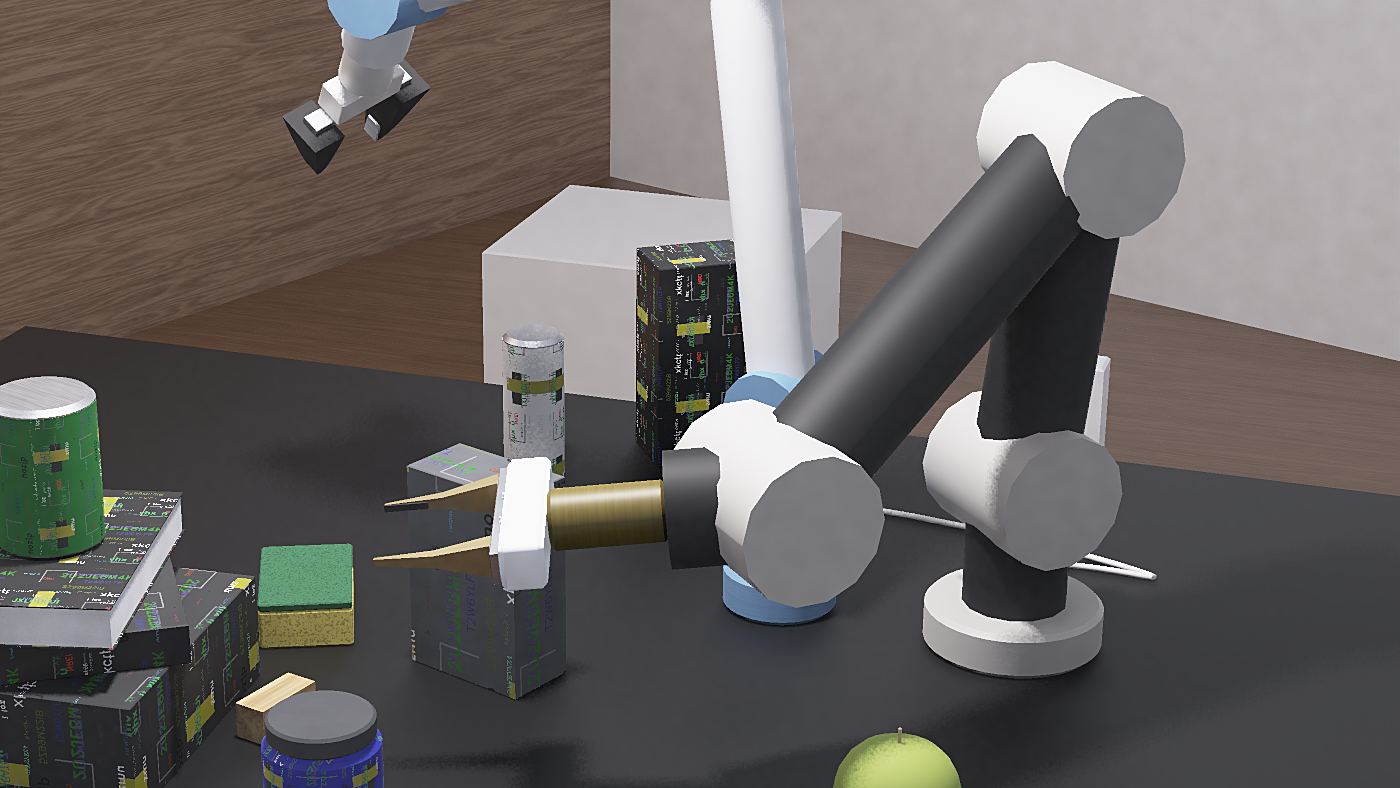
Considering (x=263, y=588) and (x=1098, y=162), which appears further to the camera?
(x=263, y=588)

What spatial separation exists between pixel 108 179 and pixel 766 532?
10.845ft

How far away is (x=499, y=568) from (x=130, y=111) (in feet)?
10.691

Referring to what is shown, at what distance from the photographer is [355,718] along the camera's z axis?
1.692 m

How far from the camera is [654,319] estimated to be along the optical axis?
2313mm

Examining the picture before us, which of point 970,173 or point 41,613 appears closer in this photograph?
point 41,613

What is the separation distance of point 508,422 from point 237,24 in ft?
9.227

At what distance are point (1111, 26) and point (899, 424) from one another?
3395 mm

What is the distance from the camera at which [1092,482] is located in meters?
1.946

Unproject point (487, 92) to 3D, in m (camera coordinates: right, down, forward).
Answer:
(-0.442, -0.628, 5.521)

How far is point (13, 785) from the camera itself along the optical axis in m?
1.781

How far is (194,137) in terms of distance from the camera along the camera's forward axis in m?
4.905

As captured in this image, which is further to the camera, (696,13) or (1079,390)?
(696,13)

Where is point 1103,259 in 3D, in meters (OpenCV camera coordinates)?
(0.290, -0.097, 1.906)

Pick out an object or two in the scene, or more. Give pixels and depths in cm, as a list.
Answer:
- can [49, 469]: 178.5 cm

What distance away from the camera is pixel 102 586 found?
1775 millimetres

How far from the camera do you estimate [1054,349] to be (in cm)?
191.7

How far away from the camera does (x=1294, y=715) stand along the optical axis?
6.315 ft
